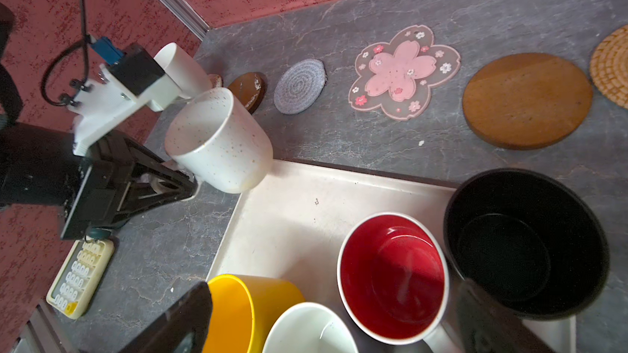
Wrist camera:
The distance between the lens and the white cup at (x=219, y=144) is 26 cm.
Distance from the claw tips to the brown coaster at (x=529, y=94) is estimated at 29 cm.
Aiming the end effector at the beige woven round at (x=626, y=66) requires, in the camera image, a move up.
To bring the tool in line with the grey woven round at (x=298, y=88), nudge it left.
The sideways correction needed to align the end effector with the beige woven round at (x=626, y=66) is 28 cm right.
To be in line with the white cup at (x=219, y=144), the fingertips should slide 12 cm left.
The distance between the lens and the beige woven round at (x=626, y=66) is 24 cm.
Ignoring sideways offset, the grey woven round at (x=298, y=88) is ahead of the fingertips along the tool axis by 38 cm.
